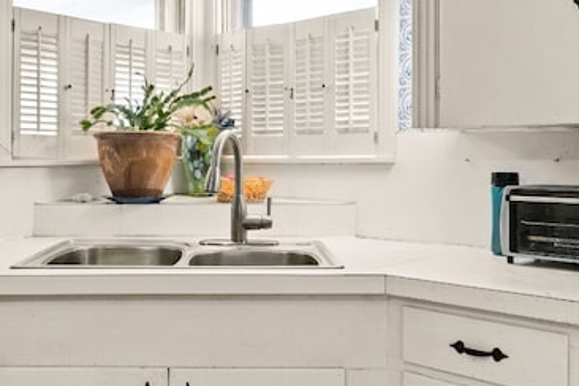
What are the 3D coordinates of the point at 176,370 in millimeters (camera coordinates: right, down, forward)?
(-279, 435, 1724)

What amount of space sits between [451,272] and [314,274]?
358 mm

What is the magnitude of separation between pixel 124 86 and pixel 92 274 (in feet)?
3.94

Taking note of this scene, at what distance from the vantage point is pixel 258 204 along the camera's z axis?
2491 millimetres

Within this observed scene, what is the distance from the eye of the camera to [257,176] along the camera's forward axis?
2.71m

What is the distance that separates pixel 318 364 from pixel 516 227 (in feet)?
2.13

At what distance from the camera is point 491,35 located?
187cm

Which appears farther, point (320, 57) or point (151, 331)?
point (320, 57)

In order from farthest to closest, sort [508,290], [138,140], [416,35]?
[138,140] > [416,35] > [508,290]

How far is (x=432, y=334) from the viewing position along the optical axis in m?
1.71

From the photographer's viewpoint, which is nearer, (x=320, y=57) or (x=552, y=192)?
(x=552, y=192)

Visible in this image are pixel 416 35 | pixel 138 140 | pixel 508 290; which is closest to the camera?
pixel 508 290

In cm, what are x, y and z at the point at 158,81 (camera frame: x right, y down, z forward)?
(-53, -45, 280)

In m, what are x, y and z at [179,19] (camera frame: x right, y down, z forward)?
(-0.46, -0.73, 2.90)

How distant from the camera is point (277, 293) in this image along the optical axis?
5.62 ft

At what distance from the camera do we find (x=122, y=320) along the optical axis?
1.71 metres

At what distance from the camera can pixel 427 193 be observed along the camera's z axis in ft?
7.71

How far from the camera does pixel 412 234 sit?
238 centimetres

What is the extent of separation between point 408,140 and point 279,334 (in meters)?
0.94

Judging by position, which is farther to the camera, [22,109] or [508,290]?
[22,109]

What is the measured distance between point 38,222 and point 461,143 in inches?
57.5

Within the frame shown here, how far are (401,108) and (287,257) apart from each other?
26.0 inches

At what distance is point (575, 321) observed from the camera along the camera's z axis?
1484mm
